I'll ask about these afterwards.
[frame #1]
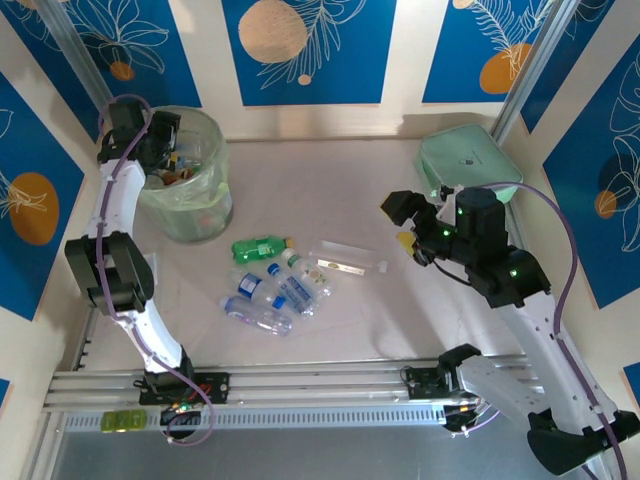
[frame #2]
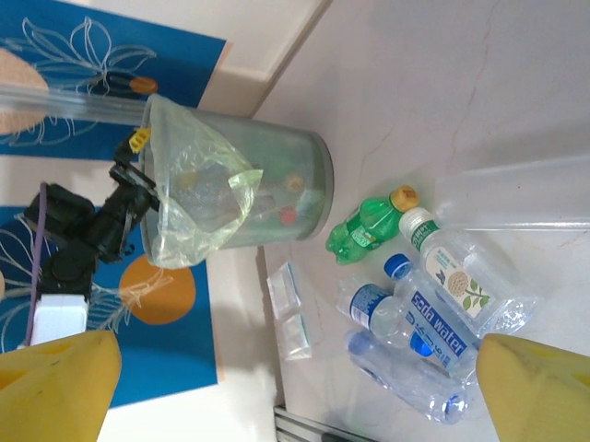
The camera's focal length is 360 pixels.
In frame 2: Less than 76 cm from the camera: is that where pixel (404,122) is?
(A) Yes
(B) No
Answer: (A) Yes
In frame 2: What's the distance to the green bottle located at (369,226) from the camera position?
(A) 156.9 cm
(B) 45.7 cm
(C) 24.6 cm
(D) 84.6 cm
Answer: (B) 45.7 cm
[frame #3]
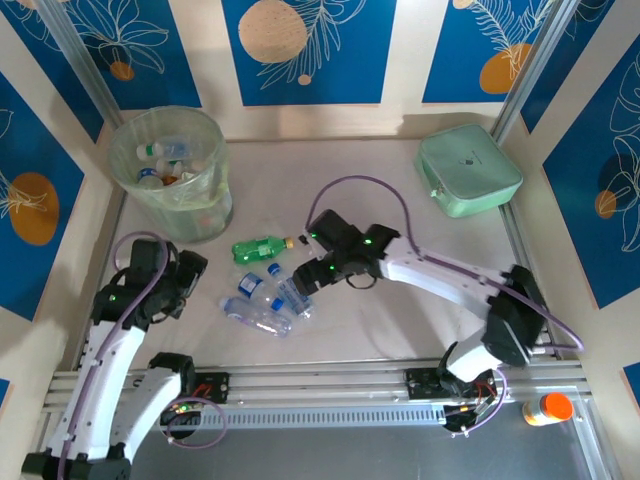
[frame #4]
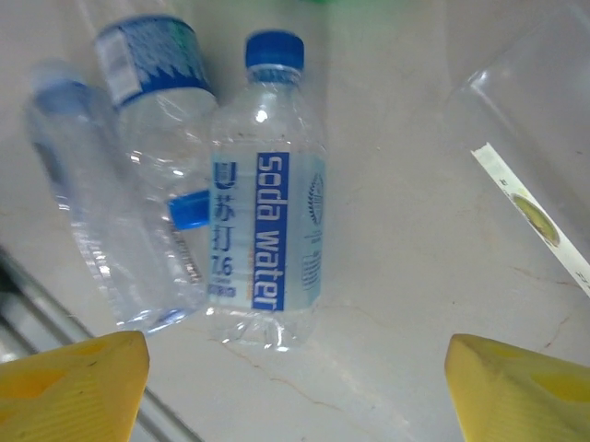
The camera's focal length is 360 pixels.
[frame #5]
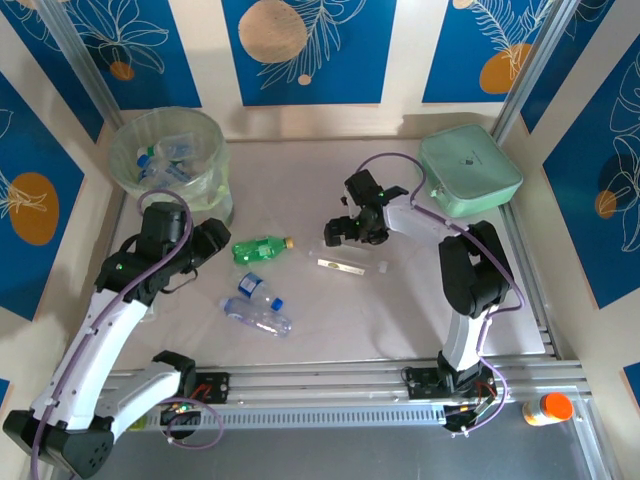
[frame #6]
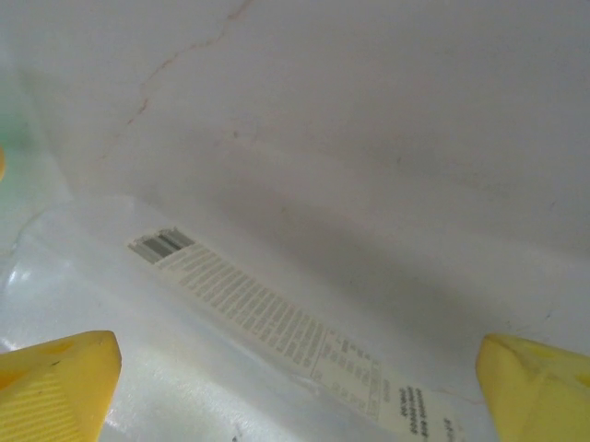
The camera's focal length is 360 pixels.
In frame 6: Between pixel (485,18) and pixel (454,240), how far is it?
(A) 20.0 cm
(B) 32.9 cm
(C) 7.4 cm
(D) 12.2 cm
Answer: (C) 7.4 cm
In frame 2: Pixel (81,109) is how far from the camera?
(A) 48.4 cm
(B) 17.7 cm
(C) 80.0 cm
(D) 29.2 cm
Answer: (C) 80.0 cm
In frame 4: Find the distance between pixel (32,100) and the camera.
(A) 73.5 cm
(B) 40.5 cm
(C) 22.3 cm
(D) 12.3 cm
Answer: (C) 22.3 cm
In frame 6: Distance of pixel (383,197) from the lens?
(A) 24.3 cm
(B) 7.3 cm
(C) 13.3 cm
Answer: (C) 13.3 cm
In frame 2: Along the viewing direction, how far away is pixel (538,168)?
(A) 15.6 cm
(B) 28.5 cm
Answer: (B) 28.5 cm
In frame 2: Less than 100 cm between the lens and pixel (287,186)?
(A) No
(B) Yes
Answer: (B) Yes
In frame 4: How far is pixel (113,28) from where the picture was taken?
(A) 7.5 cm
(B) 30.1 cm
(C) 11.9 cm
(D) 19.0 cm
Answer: (D) 19.0 cm
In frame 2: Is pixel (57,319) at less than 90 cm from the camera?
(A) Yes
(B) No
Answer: (A) Yes
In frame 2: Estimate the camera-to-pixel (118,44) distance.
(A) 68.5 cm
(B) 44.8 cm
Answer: (A) 68.5 cm
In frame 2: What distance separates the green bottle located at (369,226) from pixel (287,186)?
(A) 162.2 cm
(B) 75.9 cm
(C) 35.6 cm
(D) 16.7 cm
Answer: (D) 16.7 cm
